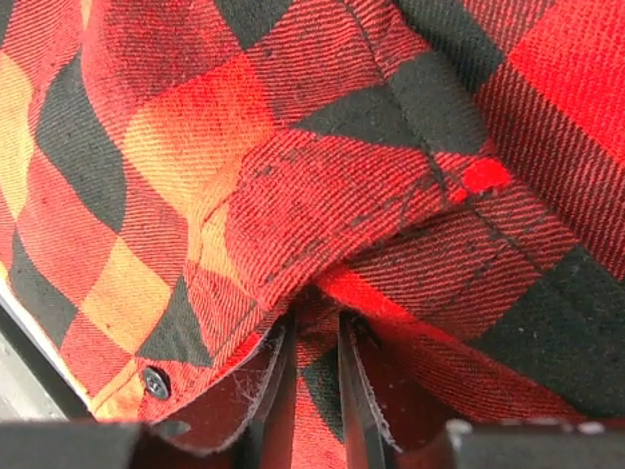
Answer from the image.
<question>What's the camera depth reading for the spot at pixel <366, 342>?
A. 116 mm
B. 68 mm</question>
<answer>A. 116 mm</answer>
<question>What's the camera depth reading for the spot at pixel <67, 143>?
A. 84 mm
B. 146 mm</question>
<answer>B. 146 mm</answer>
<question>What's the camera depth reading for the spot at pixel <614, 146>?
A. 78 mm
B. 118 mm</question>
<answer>A. 78 mm</answer>
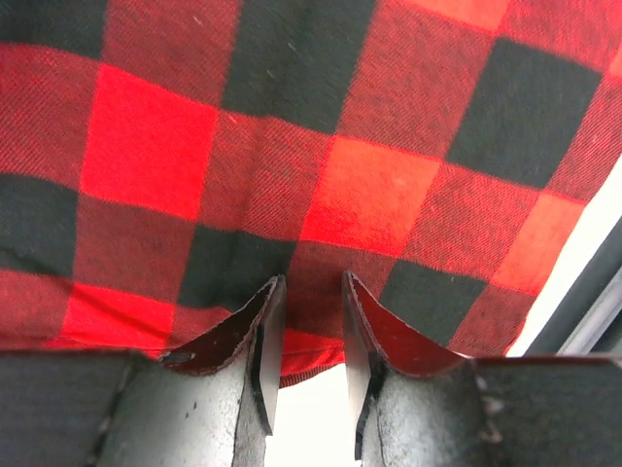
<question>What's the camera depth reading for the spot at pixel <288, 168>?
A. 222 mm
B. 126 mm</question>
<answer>B. 126 mm</answer>
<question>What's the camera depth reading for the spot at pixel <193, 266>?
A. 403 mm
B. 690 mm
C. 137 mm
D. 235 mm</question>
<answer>C. 137 mm</answer>
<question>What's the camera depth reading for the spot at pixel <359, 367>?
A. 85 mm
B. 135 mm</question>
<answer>A. 85 mm</answer>
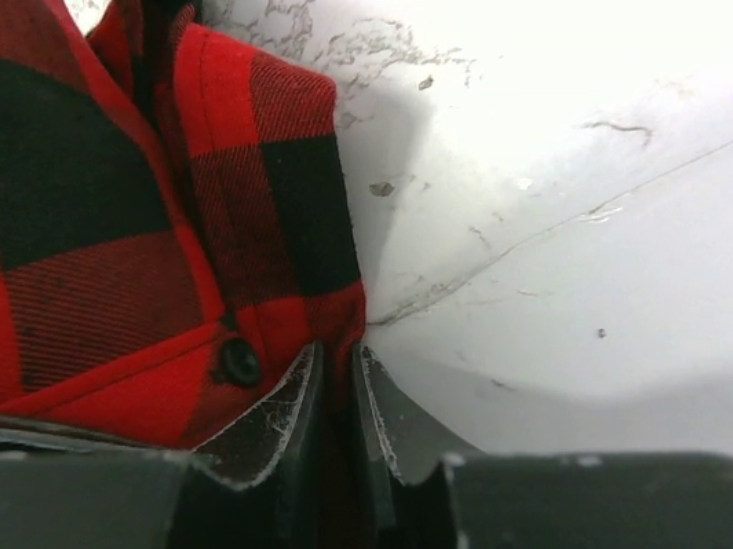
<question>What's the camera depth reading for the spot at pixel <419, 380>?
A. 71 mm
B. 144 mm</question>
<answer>B. 144 mm</answer>
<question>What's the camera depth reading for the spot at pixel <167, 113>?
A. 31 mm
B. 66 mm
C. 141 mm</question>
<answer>C. 141 mm</answer>
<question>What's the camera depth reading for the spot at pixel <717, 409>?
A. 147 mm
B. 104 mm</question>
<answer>B. 104 mm</answer>
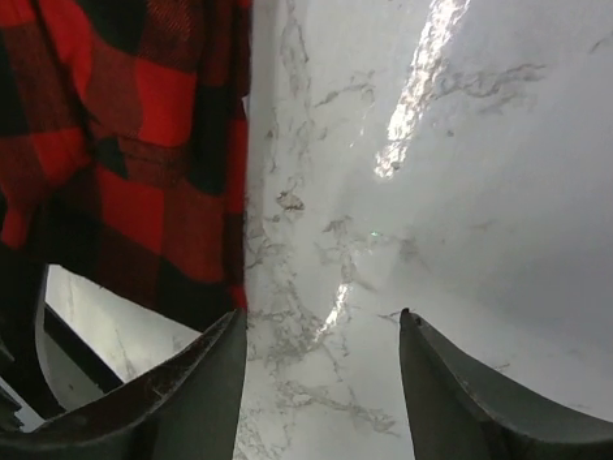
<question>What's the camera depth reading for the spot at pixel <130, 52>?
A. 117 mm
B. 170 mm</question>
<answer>B. 170 mm</answer>
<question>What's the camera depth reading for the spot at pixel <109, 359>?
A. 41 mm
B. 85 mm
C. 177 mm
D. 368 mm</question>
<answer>D. 368 mm</answer>
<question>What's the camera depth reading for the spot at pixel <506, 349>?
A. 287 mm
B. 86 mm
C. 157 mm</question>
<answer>C. 157 mm</answer>
